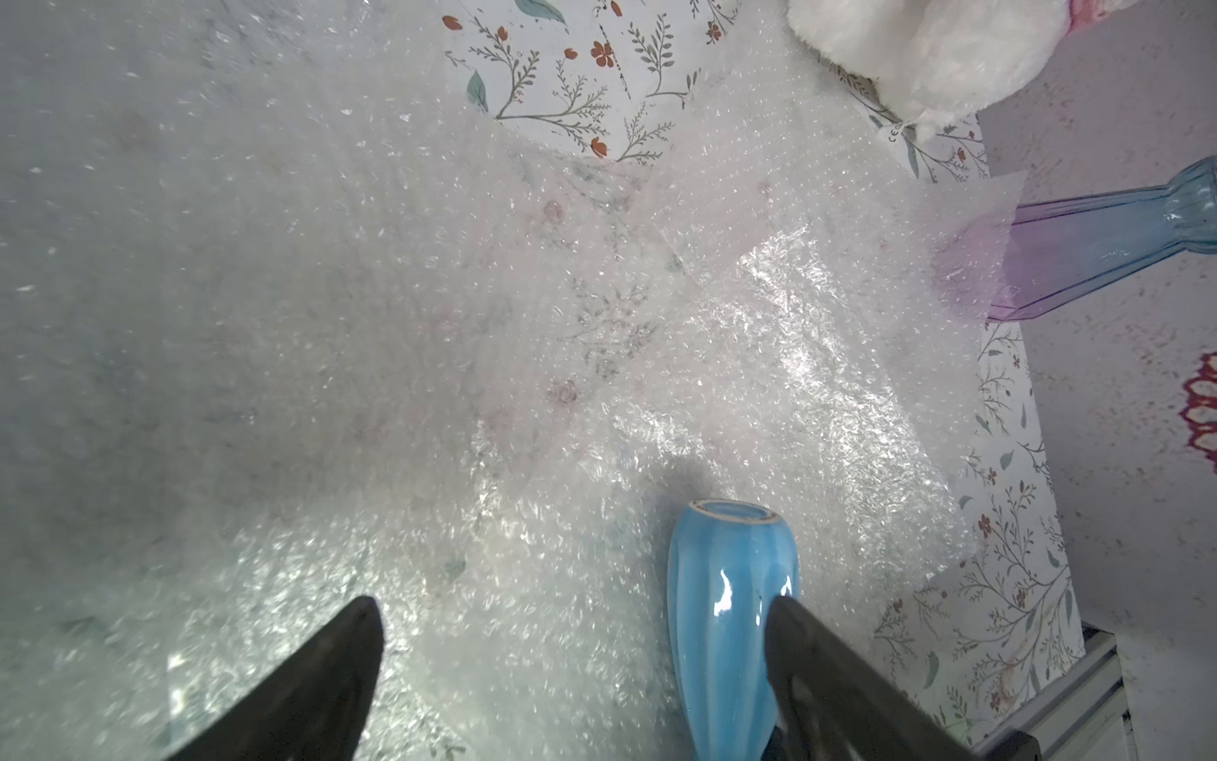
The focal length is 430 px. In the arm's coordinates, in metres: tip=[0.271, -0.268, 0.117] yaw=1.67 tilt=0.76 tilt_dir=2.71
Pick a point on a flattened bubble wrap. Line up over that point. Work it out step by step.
Flattened bubble wrap: pixel (395, 297)
Where the gripper would land: (477, 536)
Gap right in the image ~ -0.039 m
Gap up in the image ~ 0.099 m
Image right, in the arm's axes = (cos(yaw), sin(yaw)) = (cos(1.67), sin(1.67)) = (-0.099, 0.995)
Image up, in the arm's axes = (-sin(yaw), cos(yaw)) = (-0.995, -0.099)
Move = gap right * image right + gap up * image up = -0.039 * (-0.099, 0.995) + 0.099 * (-0.995, -0.099) = (-0.095, -0.049) m
New position = tip + move = (0.271, -0.268) + (-0.095, -0.049) = (0.176, -0.317) m
Distance to move = sqrt((-0.095)**2 + (-0.049)**2) = 0.107 m
Lined up already (within 0.02 m)? 0.107 >= 0.02, so no
